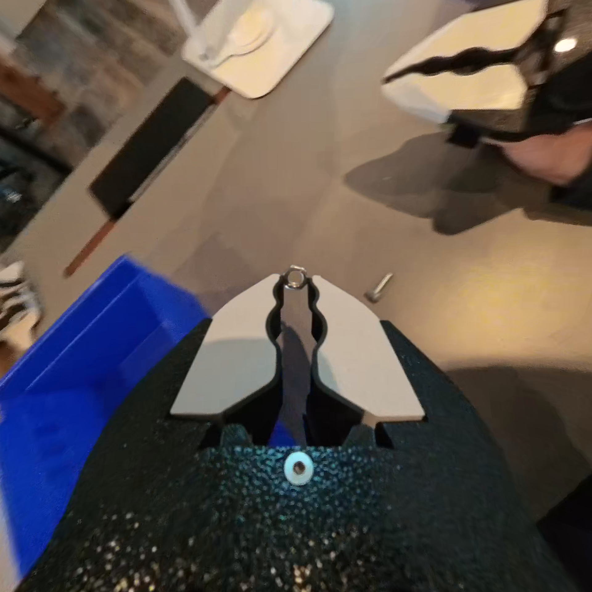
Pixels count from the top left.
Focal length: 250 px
<question>Give me the range from the camera to the spot at pixel (532, 60).</question>
<answer>15.9 centimeters</answer>
<question>Which is the more faraway one, the grey table at pixel (288, 192) or the silver bolt at pixel (379, 287)?</question>
<answer>The grey table</answer>
<question>How far is the small silver nut at pixel (295, 278) to the grey table at pixel (288, 192)?</question>
<answer>21.7 centimeters</answer>
<question>Measure the blue bin at pixel (80, 352) to the silver bolt at pixel (379, 287), straight line.</question>
<answer>33.8 centimeters</answer>
<question>How far does the camera sit from the blue bin at pixel (80, 352)?</question>
<answer>27.9 centimeters</answer>
<question>Calculate the distance from the spot at pixel (514, 74) to the spot at pixel (532, 60).</question>
<answer>1.2 centimeters</answer>
<question>Of the spot at pixel (336, 385) and the small silver nut at pixel (295, 278), which is a longer way from the camera?</question>
<answer>The small silver nut at pixel (295, 278)</answer>
